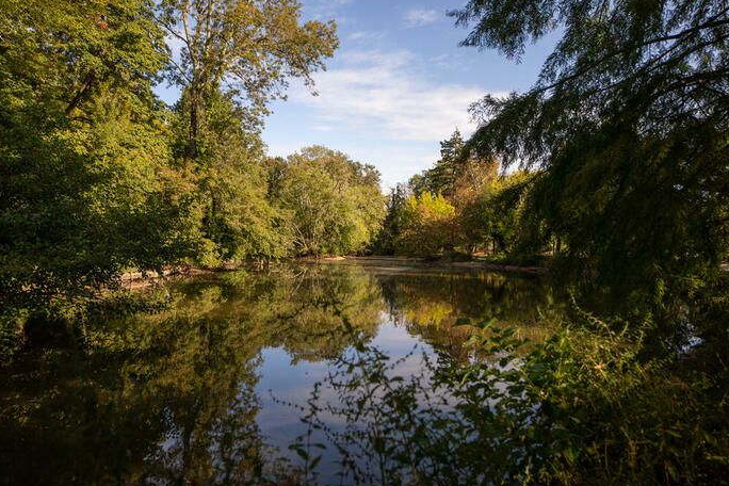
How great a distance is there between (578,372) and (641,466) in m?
0.97

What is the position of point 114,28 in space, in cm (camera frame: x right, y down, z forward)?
(-956, -821, 1523)

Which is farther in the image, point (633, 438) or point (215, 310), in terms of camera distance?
point (215, 310)

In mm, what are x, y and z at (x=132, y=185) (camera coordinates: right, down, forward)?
(-7435, -1828, 12755)

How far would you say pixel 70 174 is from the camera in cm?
672

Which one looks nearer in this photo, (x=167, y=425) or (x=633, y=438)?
(x=633, y=438)

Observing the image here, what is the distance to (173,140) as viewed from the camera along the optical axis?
18.4m

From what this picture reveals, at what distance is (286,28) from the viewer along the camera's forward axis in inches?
716

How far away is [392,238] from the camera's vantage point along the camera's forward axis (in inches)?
2368

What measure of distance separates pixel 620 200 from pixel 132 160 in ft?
49.8

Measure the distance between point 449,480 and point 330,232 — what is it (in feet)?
152

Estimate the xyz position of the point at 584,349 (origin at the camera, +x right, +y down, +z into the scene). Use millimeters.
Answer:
(1939, 935, 3523)

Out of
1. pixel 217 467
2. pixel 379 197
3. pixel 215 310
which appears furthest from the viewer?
pixel 379 197

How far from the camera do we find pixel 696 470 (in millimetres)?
2610

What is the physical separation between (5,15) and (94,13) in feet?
10.1

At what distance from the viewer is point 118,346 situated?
8.03 metres

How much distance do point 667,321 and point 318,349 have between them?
616 centimetres

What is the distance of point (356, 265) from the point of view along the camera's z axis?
38.4 metres

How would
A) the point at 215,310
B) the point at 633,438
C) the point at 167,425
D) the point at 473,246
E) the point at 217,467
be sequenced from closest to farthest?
the point at 633,438 → the point at 217,467 → the point at 167,425 → the point at 215,310 → the point at 473,246

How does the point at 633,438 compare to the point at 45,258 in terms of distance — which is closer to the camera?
the point at 633,438

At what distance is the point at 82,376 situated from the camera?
6299mm

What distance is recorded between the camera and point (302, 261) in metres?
42.6

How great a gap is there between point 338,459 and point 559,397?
2367mm
